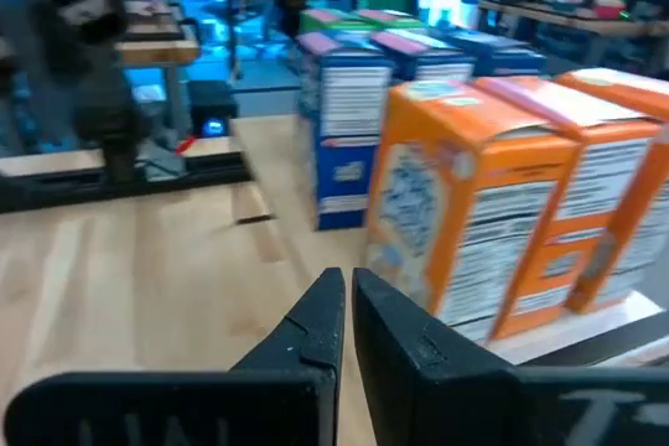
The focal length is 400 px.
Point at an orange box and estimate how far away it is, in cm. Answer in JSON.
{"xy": [472, 161], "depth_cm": 14.1}
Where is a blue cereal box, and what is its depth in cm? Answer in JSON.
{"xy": [506, 56], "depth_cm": 26.5}
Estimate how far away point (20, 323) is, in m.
0.397
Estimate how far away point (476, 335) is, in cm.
19.8
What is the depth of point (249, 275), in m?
0.472
